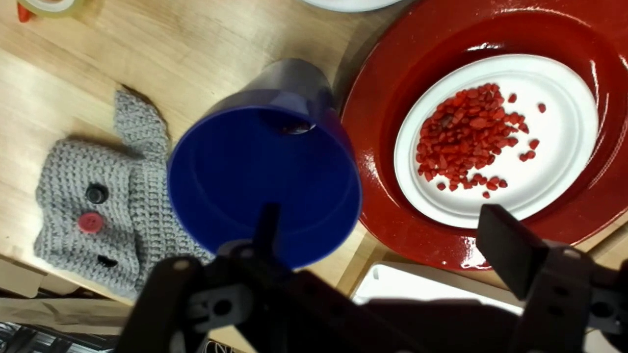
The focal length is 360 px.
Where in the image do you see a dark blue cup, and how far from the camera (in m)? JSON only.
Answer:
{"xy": [216, 162], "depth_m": 0.202}

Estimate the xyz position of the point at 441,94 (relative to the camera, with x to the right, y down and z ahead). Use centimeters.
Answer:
(9.4, -6.1, 26.5)

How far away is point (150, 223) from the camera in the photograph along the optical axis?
1.097ft

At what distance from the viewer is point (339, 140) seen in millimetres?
150

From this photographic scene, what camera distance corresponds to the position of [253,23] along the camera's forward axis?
266mm

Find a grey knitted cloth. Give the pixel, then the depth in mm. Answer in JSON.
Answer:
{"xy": [93, 195], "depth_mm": 315}

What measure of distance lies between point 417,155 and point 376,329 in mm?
244

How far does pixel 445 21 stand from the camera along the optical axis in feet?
0.794

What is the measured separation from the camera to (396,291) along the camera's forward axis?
14.69 inches

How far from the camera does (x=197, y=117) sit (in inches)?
11.94

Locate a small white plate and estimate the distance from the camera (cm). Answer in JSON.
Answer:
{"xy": [555, 162], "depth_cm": 29.7}

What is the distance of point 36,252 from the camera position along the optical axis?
1.135 feet

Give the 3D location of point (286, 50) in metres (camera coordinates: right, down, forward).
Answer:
(-0.021, -0.096, 0.274)

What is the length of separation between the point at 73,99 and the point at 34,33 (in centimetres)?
5.4

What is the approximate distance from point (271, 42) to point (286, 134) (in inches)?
2.75

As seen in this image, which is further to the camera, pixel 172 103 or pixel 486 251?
pixel 172 103

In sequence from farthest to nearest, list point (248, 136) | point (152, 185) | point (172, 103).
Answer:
point (152, 185)
point (172, 103)
point (248, 136)

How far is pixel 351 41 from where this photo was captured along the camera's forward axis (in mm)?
268

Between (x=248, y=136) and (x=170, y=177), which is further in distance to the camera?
(x=248, y=136)

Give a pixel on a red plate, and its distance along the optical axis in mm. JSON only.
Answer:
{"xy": [373, 112], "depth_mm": 274}

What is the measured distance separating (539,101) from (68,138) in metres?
0.395
